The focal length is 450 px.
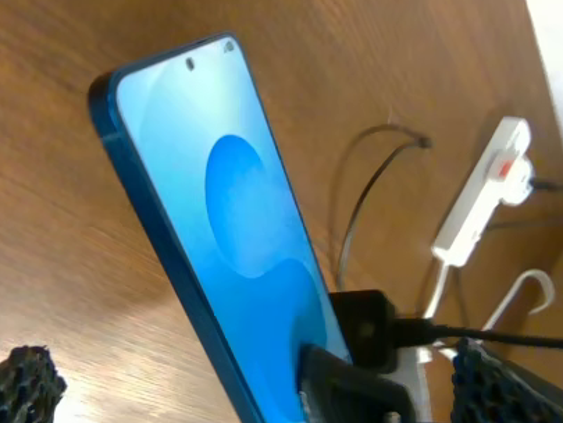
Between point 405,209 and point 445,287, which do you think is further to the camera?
point 445,287

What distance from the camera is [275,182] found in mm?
163

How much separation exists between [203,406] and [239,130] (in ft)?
1.088

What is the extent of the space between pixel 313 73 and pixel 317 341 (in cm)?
25.7

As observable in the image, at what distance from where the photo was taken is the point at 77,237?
0.284 metres

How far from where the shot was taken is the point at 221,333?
4.71 inches

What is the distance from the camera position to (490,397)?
85 millimetres

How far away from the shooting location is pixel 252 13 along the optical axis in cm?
32.1

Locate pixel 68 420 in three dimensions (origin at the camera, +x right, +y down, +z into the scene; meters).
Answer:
(-0.154, 0.151, 0.317)

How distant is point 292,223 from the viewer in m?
0.171

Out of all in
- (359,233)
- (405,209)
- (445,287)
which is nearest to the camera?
(359,233)

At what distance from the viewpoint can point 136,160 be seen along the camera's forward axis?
3.95 inches

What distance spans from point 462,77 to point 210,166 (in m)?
0.469

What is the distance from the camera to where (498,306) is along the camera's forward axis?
785 mm

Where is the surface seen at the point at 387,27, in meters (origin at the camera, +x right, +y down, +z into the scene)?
(0.096, -0.168, 0.414)

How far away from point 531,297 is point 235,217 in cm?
90.2

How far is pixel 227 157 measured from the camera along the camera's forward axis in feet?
0.444

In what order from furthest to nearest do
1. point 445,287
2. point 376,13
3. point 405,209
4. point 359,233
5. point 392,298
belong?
point 445,287 → point 392,298 → point 405,209 → point 359,233 → point 376,13

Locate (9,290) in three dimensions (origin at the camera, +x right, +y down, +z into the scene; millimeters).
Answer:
(-167, 48, 266)

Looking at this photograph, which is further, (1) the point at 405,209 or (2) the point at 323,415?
(1) the point at 405,209

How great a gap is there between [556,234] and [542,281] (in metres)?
0.092

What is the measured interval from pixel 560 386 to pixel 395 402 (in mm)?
810

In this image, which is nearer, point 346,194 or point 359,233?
point 346,194
